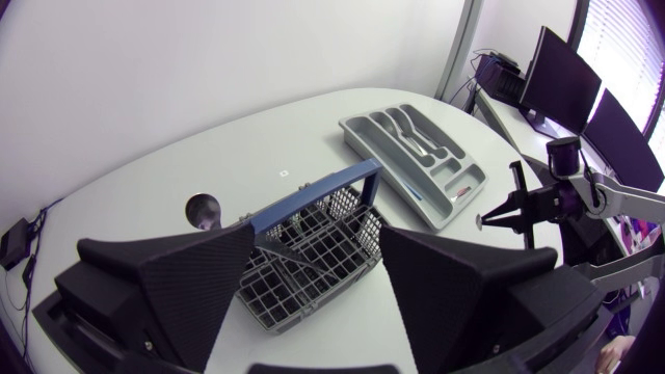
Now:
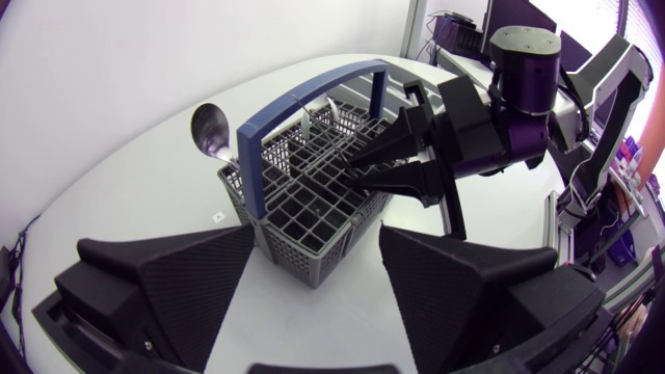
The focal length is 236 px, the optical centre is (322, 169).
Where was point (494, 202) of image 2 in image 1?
hidden
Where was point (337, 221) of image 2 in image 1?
[294, 306]
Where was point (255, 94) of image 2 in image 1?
[276, 125]
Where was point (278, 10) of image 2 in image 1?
[313, 39]
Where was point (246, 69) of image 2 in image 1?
[273, 95]
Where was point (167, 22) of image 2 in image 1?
[194, 45]
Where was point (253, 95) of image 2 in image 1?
[273, 126]
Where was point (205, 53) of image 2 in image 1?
[231, 77]
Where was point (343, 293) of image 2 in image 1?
[300, 343]
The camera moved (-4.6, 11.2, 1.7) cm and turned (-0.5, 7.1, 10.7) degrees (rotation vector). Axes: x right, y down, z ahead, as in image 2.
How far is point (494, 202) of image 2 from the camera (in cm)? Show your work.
Same point in image 1: hidden, so can't triangulate
Depth by eye ~ 37.9 cm
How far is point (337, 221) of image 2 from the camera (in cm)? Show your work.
Same point in image 1: (294, 306)
Lens distortion: too large to triangulate
Depth by eye ~ 21.8 cm
